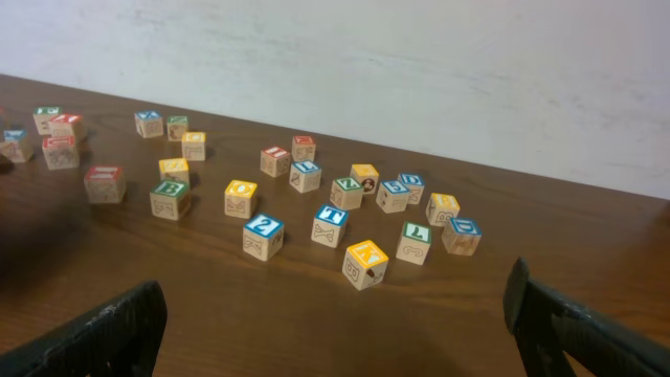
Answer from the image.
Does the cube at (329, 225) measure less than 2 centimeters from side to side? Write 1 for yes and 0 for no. 0
